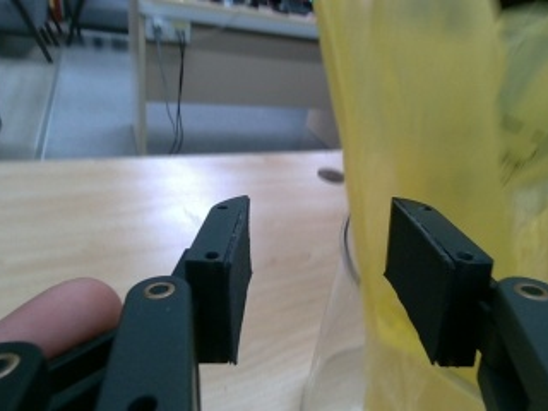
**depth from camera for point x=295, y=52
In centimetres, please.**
About 170.6 centimetres

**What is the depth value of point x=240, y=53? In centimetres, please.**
About 160.7 centimetres

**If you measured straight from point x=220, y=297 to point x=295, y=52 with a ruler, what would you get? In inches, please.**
About 70.4 inches

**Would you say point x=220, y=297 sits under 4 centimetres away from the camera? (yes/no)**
No

